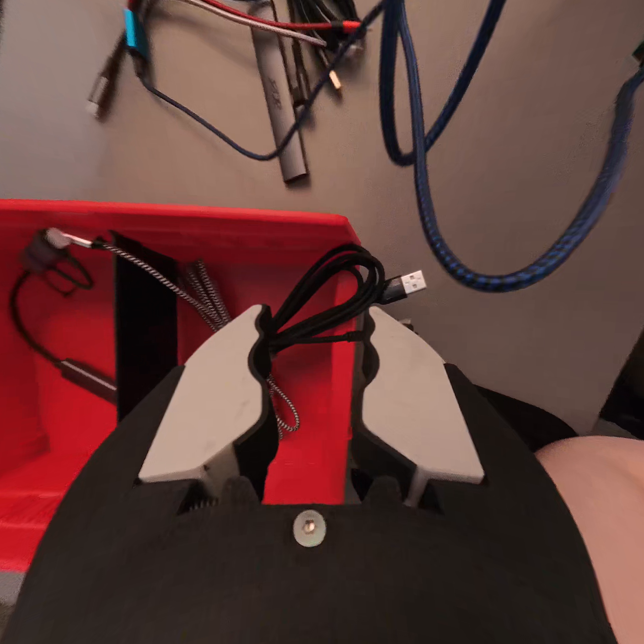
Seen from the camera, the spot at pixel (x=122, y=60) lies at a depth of 23.2 cm.
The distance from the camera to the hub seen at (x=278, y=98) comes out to 22.2 cm.
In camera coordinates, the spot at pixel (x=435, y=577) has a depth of 4.3 cm.
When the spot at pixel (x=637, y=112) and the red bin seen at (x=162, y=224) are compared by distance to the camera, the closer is the red bin seen at (x=162, y=224).
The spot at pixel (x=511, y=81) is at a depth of 22.7 cm.
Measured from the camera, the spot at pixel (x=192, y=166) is 24.0 cm away.
